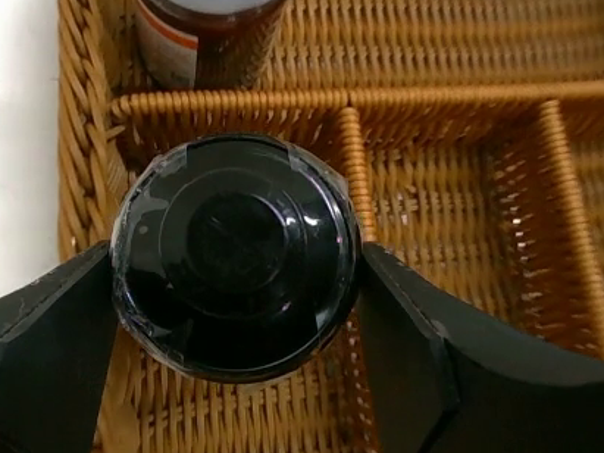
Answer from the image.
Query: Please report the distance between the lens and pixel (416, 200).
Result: Around 271 millimetres.
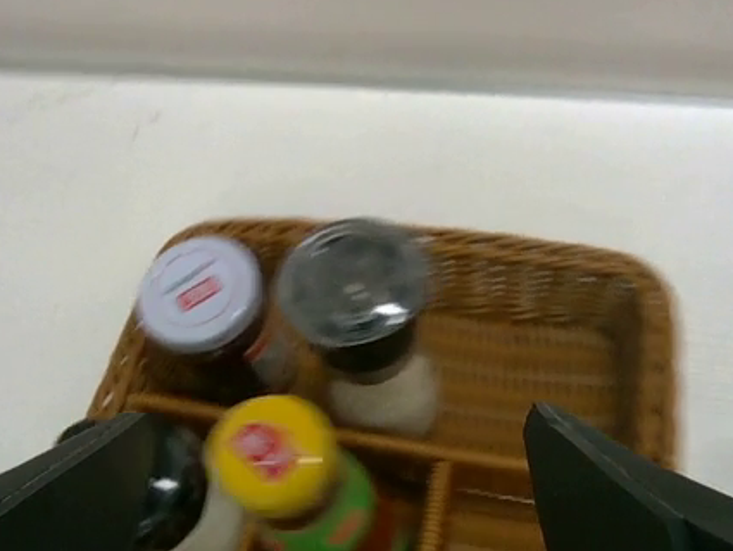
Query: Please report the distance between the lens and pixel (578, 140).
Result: Around 498 millimetres.
